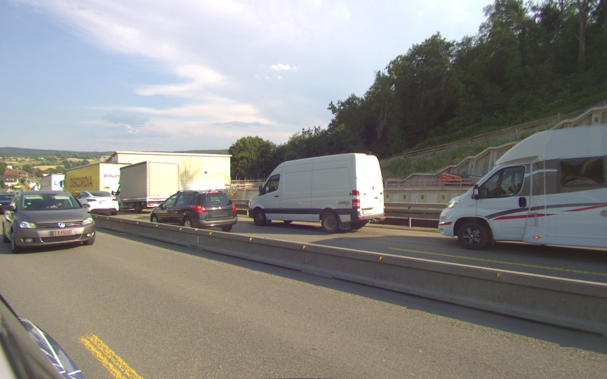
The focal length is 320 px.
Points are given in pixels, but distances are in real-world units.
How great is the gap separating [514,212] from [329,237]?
16.6 feet

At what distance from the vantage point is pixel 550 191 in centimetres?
660

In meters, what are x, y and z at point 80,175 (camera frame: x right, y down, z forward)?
(-21.61, -1.21, 31.19)

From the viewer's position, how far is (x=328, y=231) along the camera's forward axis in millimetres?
10749

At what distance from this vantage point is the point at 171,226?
9.08m

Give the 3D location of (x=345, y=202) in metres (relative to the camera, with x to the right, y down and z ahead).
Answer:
(1.53, 0.44, 10.32)

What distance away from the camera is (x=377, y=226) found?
12.9 metres

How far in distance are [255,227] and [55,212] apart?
21.6 feet

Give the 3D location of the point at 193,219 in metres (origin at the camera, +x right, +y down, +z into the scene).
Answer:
(-3.52, 1.00, 10.52)

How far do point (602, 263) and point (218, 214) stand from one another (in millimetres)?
9434

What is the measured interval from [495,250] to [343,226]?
4353mm

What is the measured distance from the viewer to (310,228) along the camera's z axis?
1230 centimetres

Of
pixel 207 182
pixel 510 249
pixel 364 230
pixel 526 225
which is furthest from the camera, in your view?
pixel 207 182

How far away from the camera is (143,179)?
811 inches

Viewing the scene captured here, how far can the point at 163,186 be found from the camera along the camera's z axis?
69.5ft

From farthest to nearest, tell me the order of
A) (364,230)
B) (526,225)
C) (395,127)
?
(395,127) > (364,230) > (526,225)

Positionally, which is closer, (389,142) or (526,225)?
(526,225)

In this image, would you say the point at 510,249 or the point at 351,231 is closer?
the point at 510,249

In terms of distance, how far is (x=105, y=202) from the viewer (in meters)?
18.9

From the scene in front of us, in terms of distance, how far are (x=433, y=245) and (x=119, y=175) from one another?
2281 cm

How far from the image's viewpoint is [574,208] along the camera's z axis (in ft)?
20.8

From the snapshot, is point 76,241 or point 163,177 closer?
point 76,241

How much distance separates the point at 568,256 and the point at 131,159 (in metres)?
66.5
